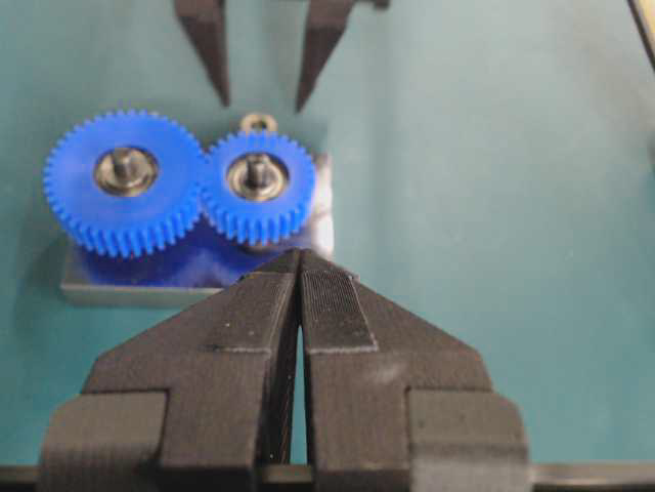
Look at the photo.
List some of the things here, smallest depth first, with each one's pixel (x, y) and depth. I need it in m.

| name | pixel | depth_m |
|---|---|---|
| blue plastic gear | [101, 222] | 0.333 |
| blue plastic gear | [243, 220] | 0.341 |
| metal base plate | [205, 262] | 0.380 |

